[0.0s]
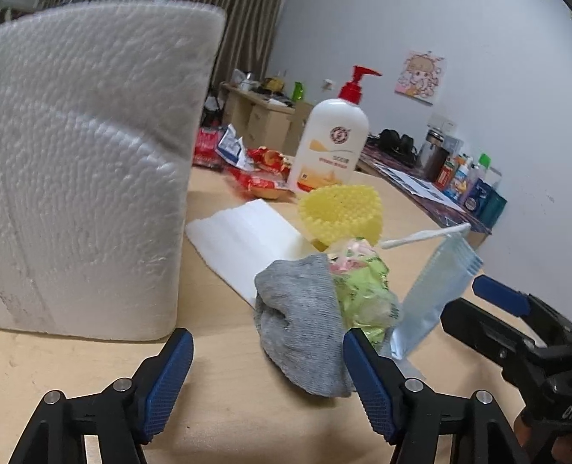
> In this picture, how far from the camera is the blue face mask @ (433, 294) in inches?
approx. 6 inches
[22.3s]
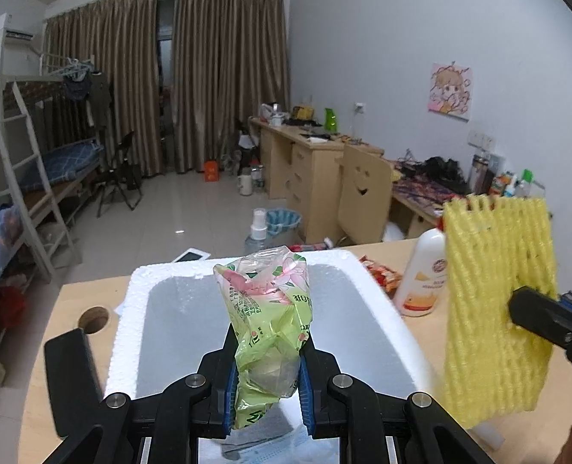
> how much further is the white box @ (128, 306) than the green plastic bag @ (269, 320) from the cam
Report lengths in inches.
approx. 2 inches
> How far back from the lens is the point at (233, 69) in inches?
approx. 113 inches
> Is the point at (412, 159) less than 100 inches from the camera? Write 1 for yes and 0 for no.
1
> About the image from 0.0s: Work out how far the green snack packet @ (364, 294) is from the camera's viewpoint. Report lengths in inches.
approx. 5 inches
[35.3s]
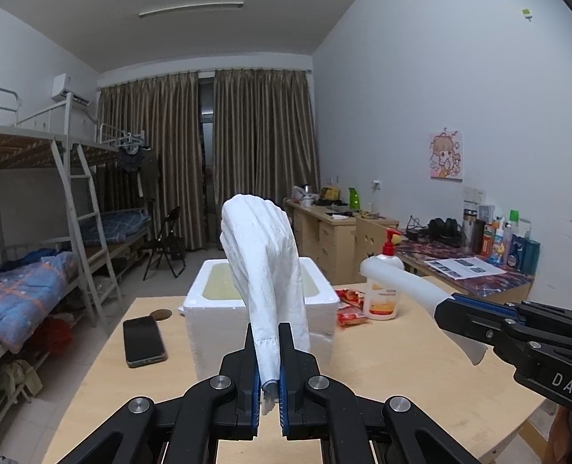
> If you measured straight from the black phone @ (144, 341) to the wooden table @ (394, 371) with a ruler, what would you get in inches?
approx. 18 inches
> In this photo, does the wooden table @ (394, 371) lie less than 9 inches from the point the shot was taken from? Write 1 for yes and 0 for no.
0
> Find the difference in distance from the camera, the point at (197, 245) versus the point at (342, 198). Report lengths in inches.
approx. 25 inches
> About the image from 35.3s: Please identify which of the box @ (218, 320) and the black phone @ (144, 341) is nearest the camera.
the box
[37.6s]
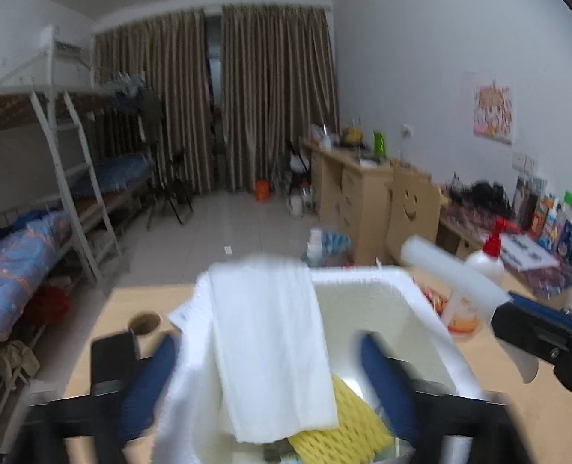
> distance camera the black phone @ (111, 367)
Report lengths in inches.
approx. 10 inches
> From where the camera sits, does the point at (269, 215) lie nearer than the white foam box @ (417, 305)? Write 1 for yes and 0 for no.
0
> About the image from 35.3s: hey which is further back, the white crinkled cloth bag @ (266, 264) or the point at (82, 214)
the point at (82, 214)
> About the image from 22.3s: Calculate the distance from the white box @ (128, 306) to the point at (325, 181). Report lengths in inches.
approx. 63 inches
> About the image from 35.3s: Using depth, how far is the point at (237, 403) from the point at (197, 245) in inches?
approx. 151 inches
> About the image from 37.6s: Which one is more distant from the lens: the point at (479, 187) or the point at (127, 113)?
the point at (127, 113)
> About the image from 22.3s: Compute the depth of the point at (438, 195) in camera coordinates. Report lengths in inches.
approx. 37 inches
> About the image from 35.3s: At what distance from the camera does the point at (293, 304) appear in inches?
approx. 5 inches
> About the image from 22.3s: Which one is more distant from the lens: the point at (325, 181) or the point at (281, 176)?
the point at (281, 176)
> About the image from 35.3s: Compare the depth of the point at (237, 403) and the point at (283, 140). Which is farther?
the point at (283, 140)
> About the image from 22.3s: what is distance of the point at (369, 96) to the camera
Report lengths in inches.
approx. 69 inches
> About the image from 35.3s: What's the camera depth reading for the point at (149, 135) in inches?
approx. 129 inches
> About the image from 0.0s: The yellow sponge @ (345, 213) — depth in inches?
approx. 7 inches
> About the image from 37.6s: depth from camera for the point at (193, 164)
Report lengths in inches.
approx. 131 inches
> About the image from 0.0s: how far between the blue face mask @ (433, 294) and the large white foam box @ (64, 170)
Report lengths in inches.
approx. 8 inches
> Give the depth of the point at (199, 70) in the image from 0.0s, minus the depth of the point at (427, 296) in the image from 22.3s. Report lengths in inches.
-11 inches
